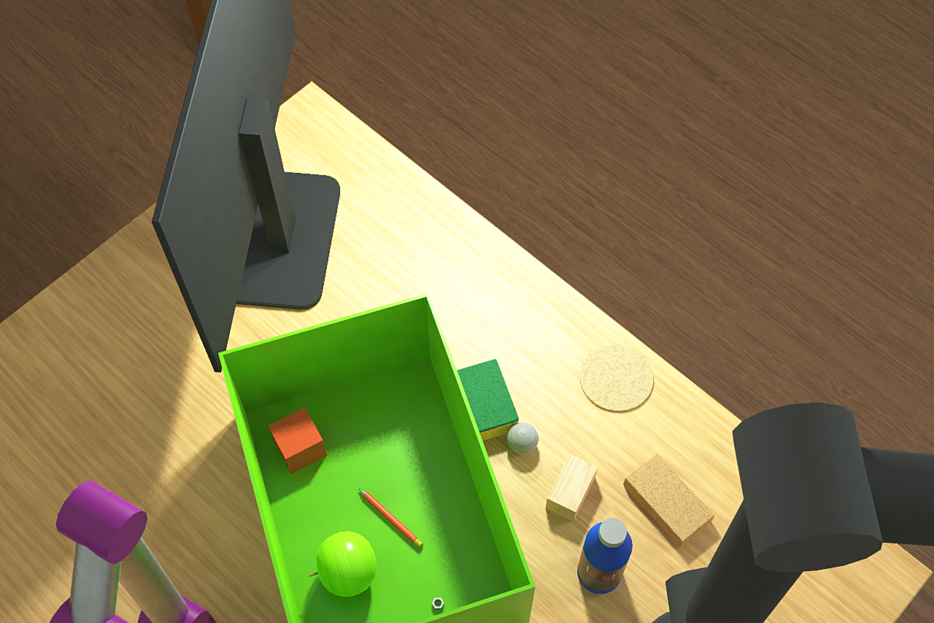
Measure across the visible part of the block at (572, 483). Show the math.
Real size ≈ 7.2 cm
Endpoints: (558, 513), (584, 461)
Size in pixels = √((584 − 558)² + (513 − 461)²) = 58 px
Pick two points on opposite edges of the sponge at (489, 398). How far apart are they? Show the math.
Real size ≈ 9.7 cm
Endpoints: (477, 364), (502, 434)
Size in pixels = √((502 − 477)² + (434 − 364)²) = 74 px
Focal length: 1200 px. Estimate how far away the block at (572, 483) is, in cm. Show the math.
Depth = focal length × real size ÷ size in pixels = 1200 × 7.2 ÷ 58 = 149.0 cm
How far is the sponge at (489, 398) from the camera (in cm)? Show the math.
Depth = focal length × real size ÷ size in pixels = 1200 × 9.7 ÷ 74 = 157.3 cm
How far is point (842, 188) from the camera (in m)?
2.582
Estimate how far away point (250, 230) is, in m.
1.542
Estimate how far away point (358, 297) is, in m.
1.646
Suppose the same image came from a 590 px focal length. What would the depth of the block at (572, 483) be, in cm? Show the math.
Depth = focal length × real size ÷ size in pixels = 590 × 7.2 ÷ 58 = 73.2 cm
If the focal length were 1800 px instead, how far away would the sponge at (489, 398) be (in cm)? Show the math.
Depth = focal length × real size ÷ size in pixels = 1800 × 9.7 ÷ 74 = 235.9 cm
